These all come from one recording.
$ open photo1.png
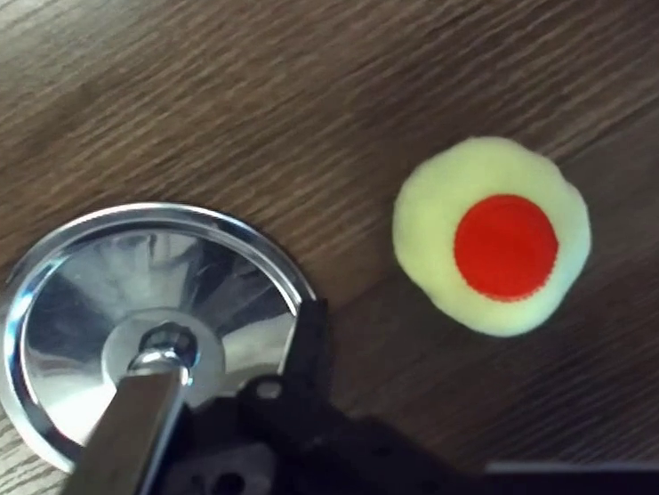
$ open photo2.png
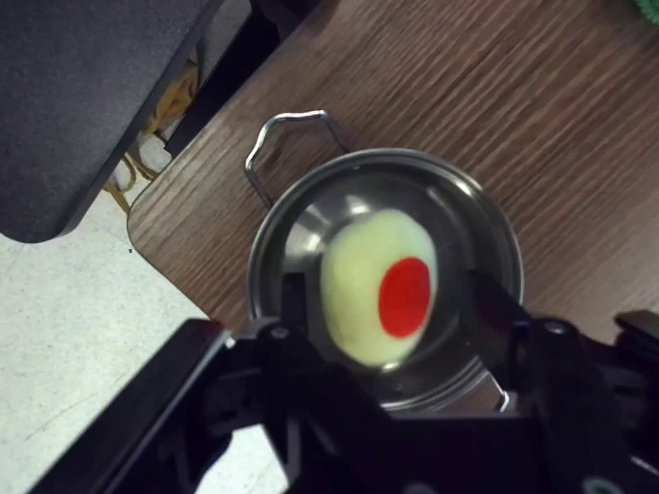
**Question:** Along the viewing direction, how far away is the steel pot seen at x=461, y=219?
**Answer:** 18.6 centimeters.

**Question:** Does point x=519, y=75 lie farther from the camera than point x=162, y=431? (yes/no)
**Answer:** Yes.

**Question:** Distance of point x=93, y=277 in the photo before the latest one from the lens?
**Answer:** 19.9 centimeters.

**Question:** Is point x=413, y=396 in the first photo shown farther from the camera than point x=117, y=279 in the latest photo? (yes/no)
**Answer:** No.

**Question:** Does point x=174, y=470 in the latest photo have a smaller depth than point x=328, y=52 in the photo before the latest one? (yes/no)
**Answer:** Yes.

